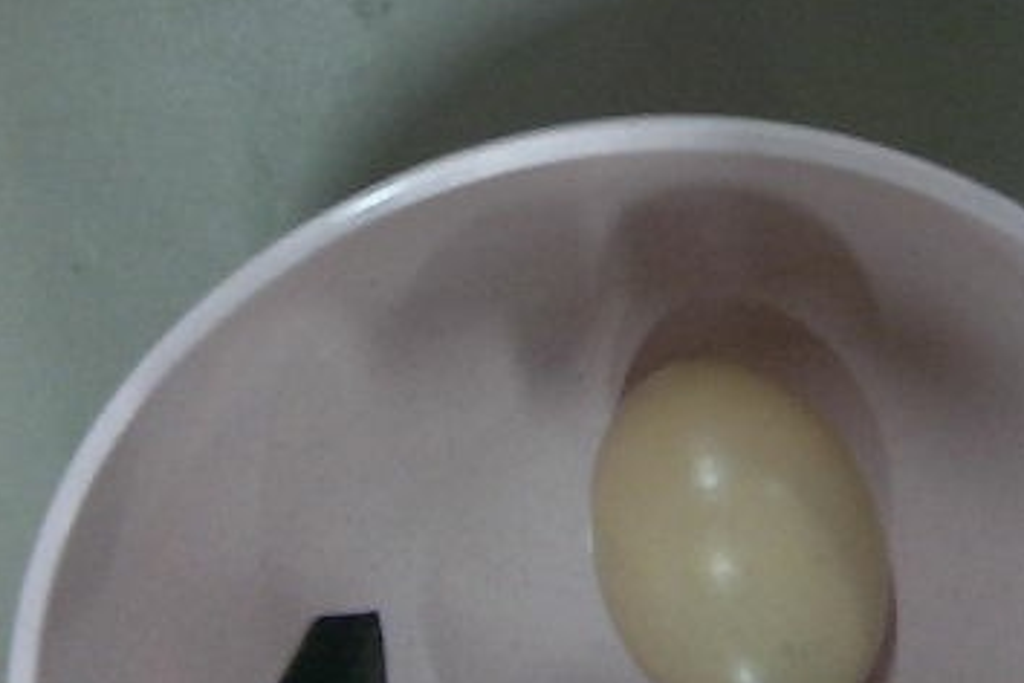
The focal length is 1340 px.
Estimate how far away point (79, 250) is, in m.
0.211
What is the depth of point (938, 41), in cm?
21.1
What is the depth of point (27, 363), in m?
0.215
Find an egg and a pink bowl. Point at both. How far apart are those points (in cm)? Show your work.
Egg: pixel (739, 536), depth ≈ 19.0 cm
Pink bowl: pixel (365, 426), depth ≈ 20.3 cm
Offset in the image plane ≈ 5.7 cm
Depth offset = 20.3 - 19.0 = 1.3 cm
Straight-line distance = √(offset in the image plane² + depth offset²) = √(5.7² + 1.3²) = 5.8 cm
